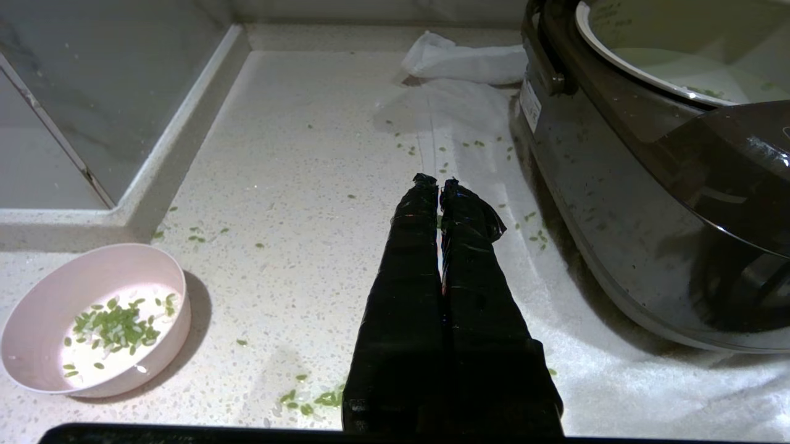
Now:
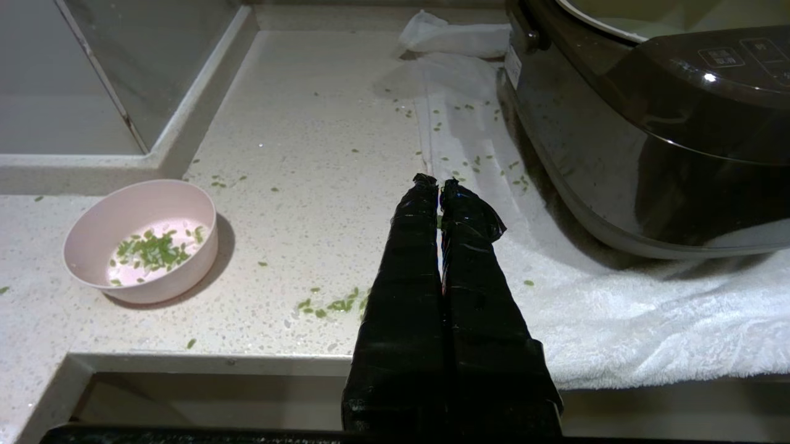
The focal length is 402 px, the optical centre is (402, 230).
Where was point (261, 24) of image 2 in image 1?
[253, 44]
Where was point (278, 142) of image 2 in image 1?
[266, 185]
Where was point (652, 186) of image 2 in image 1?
[710, 282]
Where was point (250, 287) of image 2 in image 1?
[226, 373]
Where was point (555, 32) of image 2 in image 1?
[585, 80]
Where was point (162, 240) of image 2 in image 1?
[127, 313]
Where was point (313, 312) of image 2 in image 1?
[298, 407]
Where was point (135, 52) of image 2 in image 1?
[98, 94]
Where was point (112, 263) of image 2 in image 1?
[67, 341]
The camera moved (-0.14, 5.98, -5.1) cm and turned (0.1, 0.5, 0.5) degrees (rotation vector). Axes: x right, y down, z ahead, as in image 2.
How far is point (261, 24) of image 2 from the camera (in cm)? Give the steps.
In image 1: (253, 44)
Lens distortion: small
With the camera's turn undone = (253, 44) rotated by (-0.1, -0.5, -0.5) degrees = (247, 46)
Parallax in y = 46 - 24 = 22 px
Pixels from centre = 46 - 230 = -184 px
Depth = (focal length * move down - pixels from centre * move ahead) / parallax = (402 * 5.98 - (-184) * (-5.1)) / 22 = (2403.96 - 938.4) / 22 = 1465.56 / 22 = 66.6 cm
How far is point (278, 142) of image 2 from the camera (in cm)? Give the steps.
In image 1: (266, 185)
Lens distortion: small
With the camera's turn undone = (266, 185) rotated by (-0.1, -0.5, -0.5) degrees = (262, 187)
Parallax in y = 187 - 142 = 45 px
Pixels from centre = 187 - 230 = -43 px
Depth = (focal length * move down - pixels from centre * move ahead) / parallax = (402 * 5.98 - (-43) * (-5.1)) / 45 = (2403.96 - 219.3) / 45 = 2184.66 / 45 = 48.5 cm
